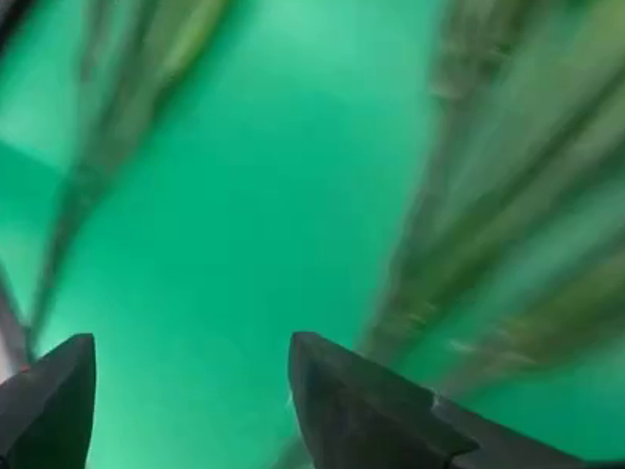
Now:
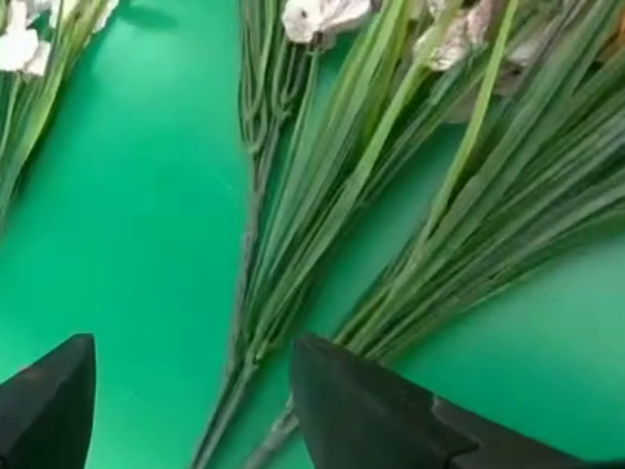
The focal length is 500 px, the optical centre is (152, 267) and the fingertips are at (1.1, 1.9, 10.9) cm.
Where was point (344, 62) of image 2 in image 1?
[587, 7]
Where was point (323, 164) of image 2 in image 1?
[536, 122]
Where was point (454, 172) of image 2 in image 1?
out of view
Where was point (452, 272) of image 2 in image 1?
out of view
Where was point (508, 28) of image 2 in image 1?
out of view
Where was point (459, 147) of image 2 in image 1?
out of view
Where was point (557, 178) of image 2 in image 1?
out of view
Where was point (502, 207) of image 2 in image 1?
out of view
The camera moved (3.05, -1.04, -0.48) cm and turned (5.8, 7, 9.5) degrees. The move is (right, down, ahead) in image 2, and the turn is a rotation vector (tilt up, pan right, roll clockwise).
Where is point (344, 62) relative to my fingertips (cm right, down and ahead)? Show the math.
Match in image 1: (587, 7)
Lens distortion: small
Corrected for the turn = (587, 7) rotated by (-5.8, -7, -9.5) degrees = (435, 33)
Parallax in x = 435 - 344 = 91 px
Pixels from centre = 435 - 152 = 283 px
Depth = (focal length · move right - pixels from centre · move ahead) / parallax = (500 · 3.05 - 283 · (-0.48)) / 91 = (1525 - (-135.84)) / 91 = 1660.84 / 91 = 18.3 cm
Right of the camera = (x - centre x) · depth / focal length = (344 - 152) · 18.3 / 500 = 7.0 cm
Down from the camera = (y - centre y) · depth / focal length = (62 - 267) · 18.3 / 500 = -7.5 cm
Offset = (right, down, depth) - fingertips = (7.0, -7.5, 18.3) - (1.1, 1.9, 10.9) = (5.9, -9.4, 7.4) cm
Between the fingers? no
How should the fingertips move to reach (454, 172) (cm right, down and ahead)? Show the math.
Match in image 1: out of view, so can't triangulate
Estimated depth ≈ 14.1 cm
Right of the camera = (x - centre x) · depth / focal length = (454 - 152) · 14.1 / 500 = 8.5 cm
Down from the camera = (y - centre y) · depth / focal length = (172 - 267) · 14.1 / 500 = -2.7 cm
Offset = (right, down, depth) - fingertips = (8.5, -2.7, 14.1) - (1.1, 1.9, 10.9) = (7.4, -4.6, 3.2) cm
Between the fingers? no
